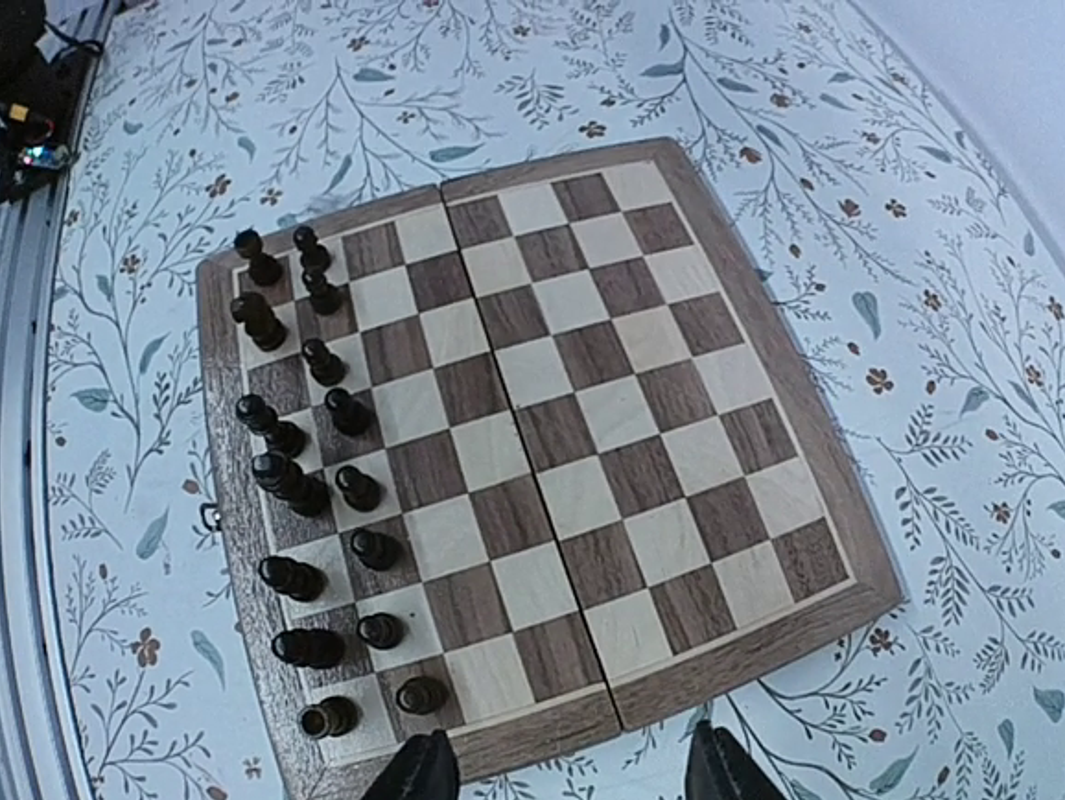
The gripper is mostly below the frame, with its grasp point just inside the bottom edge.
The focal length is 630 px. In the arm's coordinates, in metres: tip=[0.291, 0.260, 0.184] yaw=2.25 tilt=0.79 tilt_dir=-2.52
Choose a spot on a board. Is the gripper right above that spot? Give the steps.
Board: at (627, 515)
Spot straight below the gripper: (546, 701)
Gap right in the image ≈ 0.035 m
Gap up in the image ≈ 0.077 m
Image right, in the arm's axes = (cos(yaw), sin(yaw)) = (cos(2.25), sin(2.25)) = (-0.628, 0.778)
Image up, in the arm's axes = (-sin(yaw), cos(yaw)) = (-0.778, -0.628)
Move = gap right × image right + gap up × image up = 0.035 × (-0.628, 0.778) + 0.077 × (-0.778, -0.628) = (-0.082, -0.021) m
New position = tip + move = (0.291, 0.260) + (-0.082, -0.021) = (0.209, 0.239) m
Length of the move = √((-0.082)² + (-0.021)²) = 0.085 m
Lined up (within 0.02 m)? 0.085 ≥ 0.02, so no
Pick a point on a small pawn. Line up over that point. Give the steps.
Small pawn: at (328, 369)
Spot straight below the gripper: (546, 701)
Gap right in the image ≈ -0.098 m
Gap up in the image ≈ 0.141 m
Image right, in the arm's axes = (cos(yaw), sin(yaw)) = (cos(2.25), sin(2.25)) = (-0.628, 0.778)
Image up, in the arm's axes = (-sin(yaw), cos(yaw)) = (-0.778, -0.628)
Move = gap right × image right + gap up × image up = -0.098 × (-0.628, 0.778) + 0.141 × (-0.778, -0.628) = (-0.048, -0.165) m
New position = tip + move = (0.291, 0.260) + (-0.048, -0.165) = (0.243, 0.095) m
Length of the move = √((-0.048)² + (-0.165)²) = 0.172 m
Lined up before the move (within 0.02 m)? 0.172 ≥ 0.02, so no
